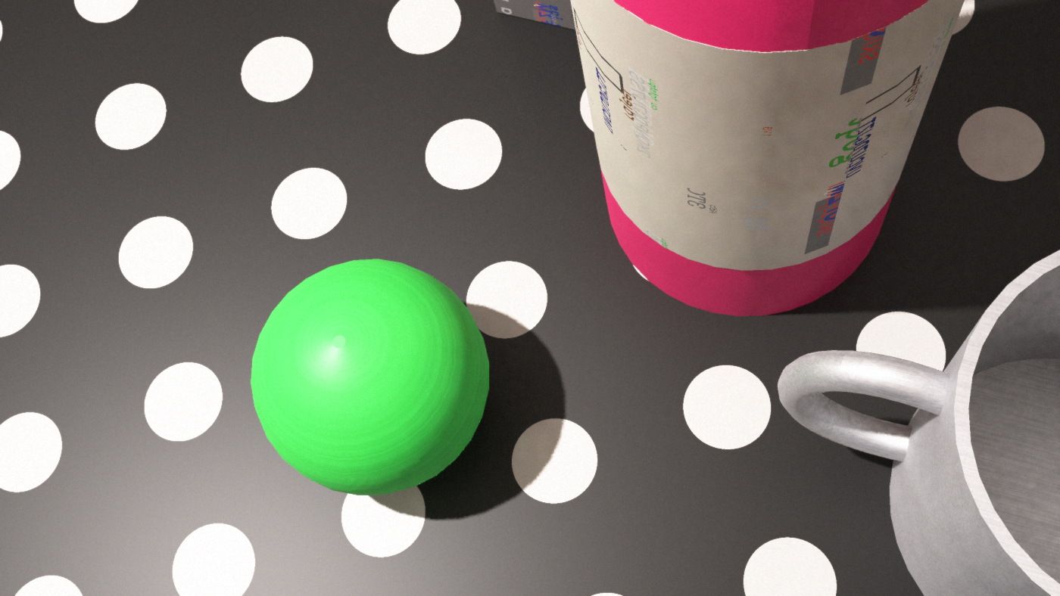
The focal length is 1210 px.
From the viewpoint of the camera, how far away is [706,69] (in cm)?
23.5

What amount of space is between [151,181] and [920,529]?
0.27m

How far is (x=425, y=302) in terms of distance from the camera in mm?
324

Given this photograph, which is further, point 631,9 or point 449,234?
point 449,234

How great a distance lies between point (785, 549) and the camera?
345 mm

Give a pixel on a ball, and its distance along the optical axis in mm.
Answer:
(370, 377), 310 mm

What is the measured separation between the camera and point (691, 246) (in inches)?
12.83

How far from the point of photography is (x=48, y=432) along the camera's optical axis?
0.39m

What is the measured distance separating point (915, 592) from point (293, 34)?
0.27 meters

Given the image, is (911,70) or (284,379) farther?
(284,379)

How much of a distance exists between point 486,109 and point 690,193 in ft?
0.43

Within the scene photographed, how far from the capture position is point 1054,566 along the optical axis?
33.0 centimetres

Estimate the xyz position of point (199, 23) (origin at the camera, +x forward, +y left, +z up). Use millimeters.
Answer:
(432, 118, 98)

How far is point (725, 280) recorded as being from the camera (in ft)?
1.12

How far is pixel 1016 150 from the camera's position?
1.232ft

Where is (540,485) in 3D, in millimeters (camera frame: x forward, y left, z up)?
(360, -3, -56)

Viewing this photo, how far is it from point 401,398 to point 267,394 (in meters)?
0.04

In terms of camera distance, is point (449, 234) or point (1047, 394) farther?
point (449, 234)
